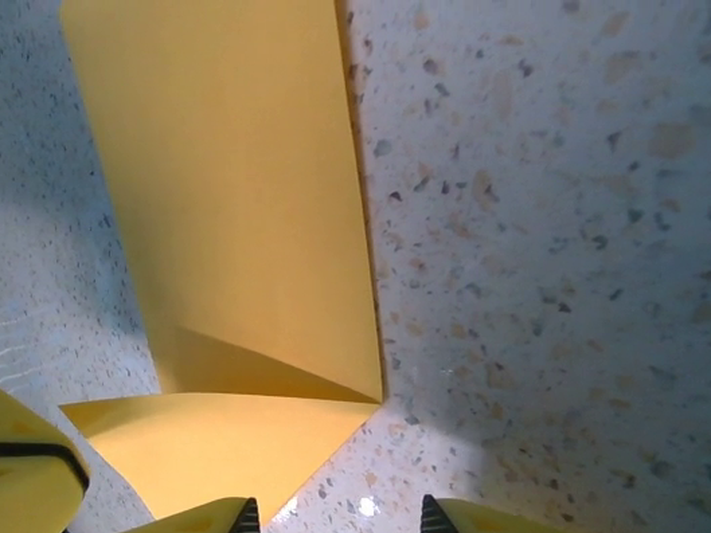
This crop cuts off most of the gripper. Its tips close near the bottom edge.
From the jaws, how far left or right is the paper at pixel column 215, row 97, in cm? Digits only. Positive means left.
+2.7

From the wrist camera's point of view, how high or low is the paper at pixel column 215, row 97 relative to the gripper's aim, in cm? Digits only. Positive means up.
+6.7

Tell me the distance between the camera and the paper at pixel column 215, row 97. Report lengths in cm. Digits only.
11.4

